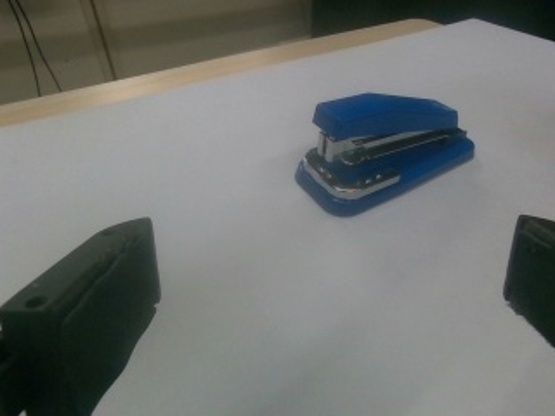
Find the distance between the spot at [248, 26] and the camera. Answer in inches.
62.4in

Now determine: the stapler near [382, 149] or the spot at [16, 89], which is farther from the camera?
the spot at [16, 89]

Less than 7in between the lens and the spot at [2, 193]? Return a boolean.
false

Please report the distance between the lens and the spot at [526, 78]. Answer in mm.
383mm

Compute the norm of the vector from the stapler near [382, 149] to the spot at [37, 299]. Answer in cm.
21.4cm

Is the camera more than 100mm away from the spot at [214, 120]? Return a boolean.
true

